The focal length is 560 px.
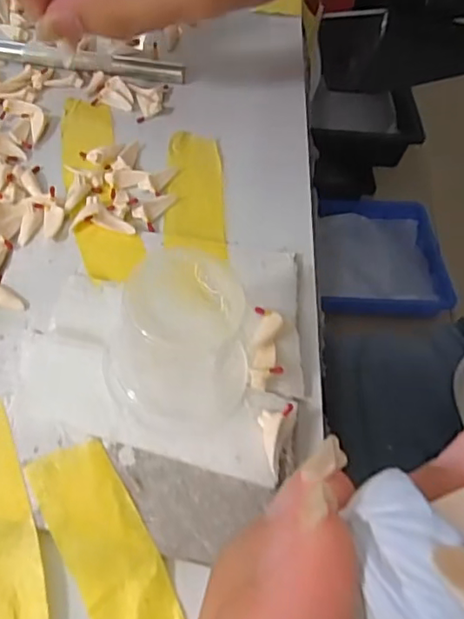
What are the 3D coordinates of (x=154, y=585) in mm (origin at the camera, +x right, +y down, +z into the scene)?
(-19, 61, 132)

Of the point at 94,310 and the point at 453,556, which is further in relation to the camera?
the point at 94,310

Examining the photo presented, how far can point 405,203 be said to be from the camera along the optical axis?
1.18 m

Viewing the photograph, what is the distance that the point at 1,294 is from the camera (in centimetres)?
16.2

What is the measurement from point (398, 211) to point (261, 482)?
110.4 centimetres

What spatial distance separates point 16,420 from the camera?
0.469 feet

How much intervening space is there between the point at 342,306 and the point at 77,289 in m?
0.92

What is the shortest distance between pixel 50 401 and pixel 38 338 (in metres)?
0.02

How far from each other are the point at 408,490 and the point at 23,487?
0.304 ft

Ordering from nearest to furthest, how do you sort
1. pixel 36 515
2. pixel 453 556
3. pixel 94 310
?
pixel 453 556 < pixel 36 515 < pixel 94 310

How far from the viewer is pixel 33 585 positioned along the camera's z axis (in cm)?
12.7

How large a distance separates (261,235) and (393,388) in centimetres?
19.6

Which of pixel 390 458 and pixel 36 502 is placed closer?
pixel 36 502

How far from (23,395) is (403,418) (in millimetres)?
245

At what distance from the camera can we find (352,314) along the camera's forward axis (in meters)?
1.06

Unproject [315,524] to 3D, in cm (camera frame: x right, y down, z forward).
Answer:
(0.9, 2.6, 7.6)

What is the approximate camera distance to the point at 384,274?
1.10 m

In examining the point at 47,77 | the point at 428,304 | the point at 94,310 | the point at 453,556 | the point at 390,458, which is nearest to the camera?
the point at 453,556

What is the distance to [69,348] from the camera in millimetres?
152

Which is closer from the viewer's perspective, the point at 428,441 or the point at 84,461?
the point at 84,461

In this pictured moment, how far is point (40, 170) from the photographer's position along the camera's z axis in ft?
0.63

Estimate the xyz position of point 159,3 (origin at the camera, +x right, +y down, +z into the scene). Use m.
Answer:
(-0.022, -0.093, 0.162)

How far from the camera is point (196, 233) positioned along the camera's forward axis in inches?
7.24
